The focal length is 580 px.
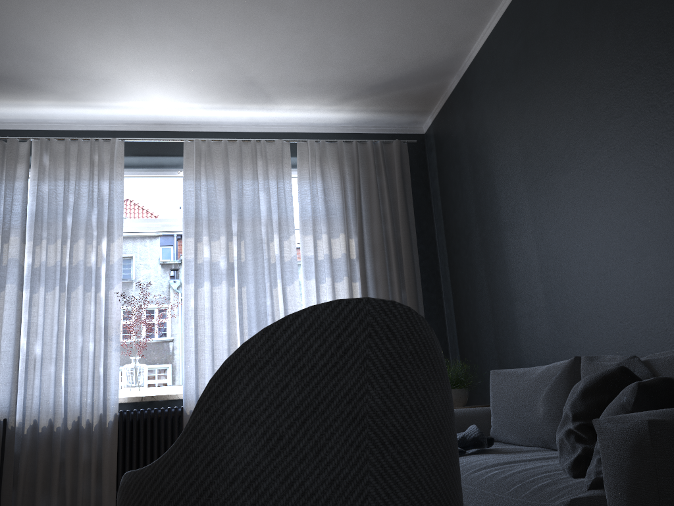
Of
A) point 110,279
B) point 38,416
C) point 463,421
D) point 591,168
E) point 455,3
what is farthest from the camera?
point 110,279

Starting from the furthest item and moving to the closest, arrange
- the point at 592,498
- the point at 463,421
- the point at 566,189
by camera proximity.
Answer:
the point at 463,421 → the point at 566,189 → the point at 592,498

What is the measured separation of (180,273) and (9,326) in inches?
49.4

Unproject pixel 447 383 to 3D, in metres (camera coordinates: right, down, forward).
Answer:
(0.19, 0.21, 1.02)

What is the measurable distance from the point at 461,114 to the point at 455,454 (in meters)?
3.67

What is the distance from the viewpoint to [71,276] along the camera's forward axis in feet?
13.6

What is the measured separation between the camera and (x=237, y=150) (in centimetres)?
463

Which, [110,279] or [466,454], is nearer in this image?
[466,454]

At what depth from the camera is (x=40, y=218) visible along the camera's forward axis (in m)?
4.23

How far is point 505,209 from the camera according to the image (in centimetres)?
366

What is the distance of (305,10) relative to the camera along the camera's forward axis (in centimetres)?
354

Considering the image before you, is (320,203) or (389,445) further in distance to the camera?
(320,203)

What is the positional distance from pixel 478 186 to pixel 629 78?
160 cm

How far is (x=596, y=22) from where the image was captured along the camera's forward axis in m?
2.71

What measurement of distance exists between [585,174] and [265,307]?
7.88 ft

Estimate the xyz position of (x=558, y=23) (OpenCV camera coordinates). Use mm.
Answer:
(1144, -1233, 3014)

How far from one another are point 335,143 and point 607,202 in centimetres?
257

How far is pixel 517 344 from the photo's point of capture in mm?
3550

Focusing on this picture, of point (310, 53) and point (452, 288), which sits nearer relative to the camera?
point (310, 53)

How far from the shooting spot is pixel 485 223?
396 cm

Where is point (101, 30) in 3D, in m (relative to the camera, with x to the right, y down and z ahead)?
(-1.45, -1.42, 3.59)

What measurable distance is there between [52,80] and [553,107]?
330 centimetres

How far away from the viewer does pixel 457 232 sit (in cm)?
447
